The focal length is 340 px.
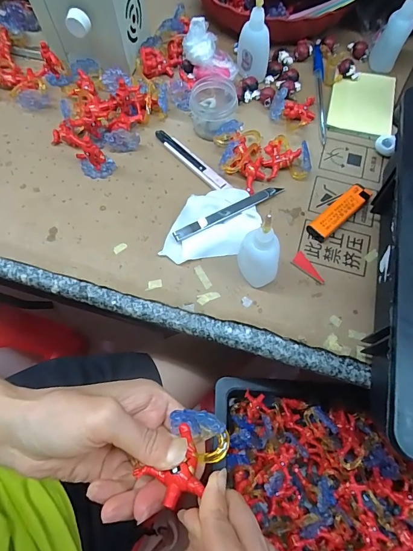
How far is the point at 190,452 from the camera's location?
198 mm

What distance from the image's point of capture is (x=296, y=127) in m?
0.423

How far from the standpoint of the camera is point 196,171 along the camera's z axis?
0.392m

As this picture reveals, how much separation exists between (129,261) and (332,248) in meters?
0.213

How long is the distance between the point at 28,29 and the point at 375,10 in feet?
1.564

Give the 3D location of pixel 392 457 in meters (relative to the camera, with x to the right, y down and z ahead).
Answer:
(0.233, 0.228, 0.431)

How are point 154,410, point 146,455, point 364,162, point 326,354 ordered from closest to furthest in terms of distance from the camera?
point 146,455 → point 154,410 → point 326,354 → point 364,162

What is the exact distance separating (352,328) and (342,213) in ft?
0.399

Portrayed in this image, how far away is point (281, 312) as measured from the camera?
33.2 centimetres

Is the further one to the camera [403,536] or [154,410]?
[403,536]

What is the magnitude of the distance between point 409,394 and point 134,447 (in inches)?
6.82

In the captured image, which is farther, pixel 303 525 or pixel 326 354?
pixel 303 525

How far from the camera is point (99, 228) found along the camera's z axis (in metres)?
0.374

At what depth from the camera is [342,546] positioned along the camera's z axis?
0.443 m

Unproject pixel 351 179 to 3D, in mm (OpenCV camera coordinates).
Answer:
(167, -111, 397)

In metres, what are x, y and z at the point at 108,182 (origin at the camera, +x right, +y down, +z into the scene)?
(-0.114, -0.108, 0.398)

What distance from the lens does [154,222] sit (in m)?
0.373

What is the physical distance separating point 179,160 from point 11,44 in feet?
1.029

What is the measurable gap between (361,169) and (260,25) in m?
0.202

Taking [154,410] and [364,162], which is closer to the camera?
[154,410]

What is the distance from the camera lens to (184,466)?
0.191 m

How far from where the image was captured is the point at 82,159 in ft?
1.327

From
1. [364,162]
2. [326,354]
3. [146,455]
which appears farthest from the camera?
[364,162]
